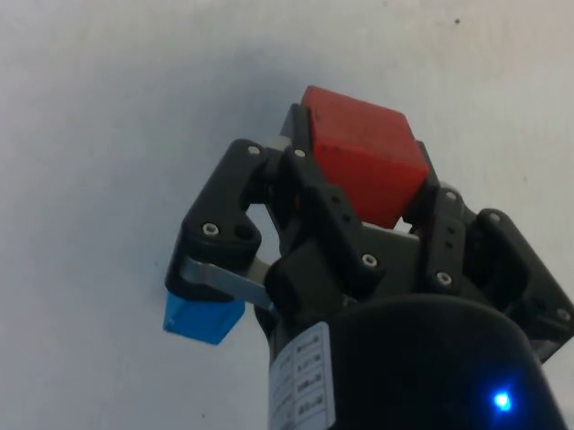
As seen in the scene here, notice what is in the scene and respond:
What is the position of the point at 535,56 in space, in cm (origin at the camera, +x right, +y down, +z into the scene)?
(16.0, -10.2, 36.4)

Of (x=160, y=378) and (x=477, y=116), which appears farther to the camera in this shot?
(x=160, y=378)

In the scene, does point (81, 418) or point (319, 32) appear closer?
point (319, 32)

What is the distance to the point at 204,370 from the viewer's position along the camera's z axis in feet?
1.875

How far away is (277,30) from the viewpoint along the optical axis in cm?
34.0

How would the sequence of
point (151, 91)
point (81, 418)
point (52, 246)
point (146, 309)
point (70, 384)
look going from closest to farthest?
point (151, 91) < point (52, 246) < point (146, 309) < point (70, 384) < point (81, 418)

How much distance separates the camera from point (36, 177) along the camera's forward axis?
15.73 inches

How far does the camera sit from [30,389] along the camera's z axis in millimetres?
571

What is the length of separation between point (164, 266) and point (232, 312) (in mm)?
76

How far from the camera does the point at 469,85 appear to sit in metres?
0.375

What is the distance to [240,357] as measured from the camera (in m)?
0.561

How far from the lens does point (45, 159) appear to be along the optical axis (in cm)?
39.0

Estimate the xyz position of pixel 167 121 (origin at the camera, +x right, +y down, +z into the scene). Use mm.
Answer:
(-80, -63, 376)

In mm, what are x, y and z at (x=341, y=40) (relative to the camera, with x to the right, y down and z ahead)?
(34, -108, 347)

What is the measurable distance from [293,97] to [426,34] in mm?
91

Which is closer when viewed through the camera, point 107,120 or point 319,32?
point 319,32

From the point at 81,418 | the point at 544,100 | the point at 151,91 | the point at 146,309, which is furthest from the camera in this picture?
the point at 81,418

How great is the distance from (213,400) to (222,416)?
36mm

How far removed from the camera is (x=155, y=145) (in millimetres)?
388

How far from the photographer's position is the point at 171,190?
415mm

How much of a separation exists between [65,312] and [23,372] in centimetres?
10.9

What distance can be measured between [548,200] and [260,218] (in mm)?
230

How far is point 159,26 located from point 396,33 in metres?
0.143
